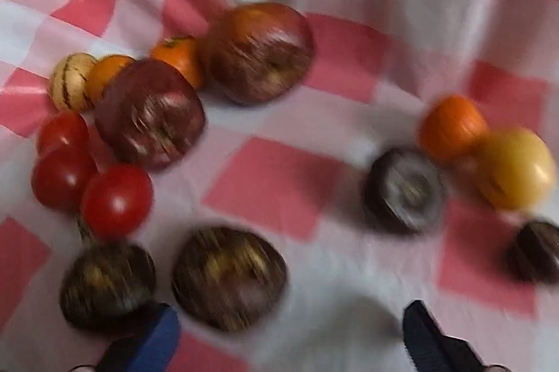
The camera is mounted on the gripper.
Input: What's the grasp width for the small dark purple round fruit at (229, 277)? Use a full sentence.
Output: The real-world width of the small dark purple round fruit at (229, 277) is close to 4 cm.
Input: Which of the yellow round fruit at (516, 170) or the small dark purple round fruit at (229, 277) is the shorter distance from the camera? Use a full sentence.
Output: Of the yellow round fruit at (516, 170) and the small dark purple round fruit at (229, 277), the camera is closer to the small dark purple round fruit.
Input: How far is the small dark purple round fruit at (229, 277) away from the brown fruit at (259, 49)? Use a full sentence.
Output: The real-world distance between the small dark purple round fruit at (229, 277) and the brown fruit at (259, 49) is approximately 12 cm.
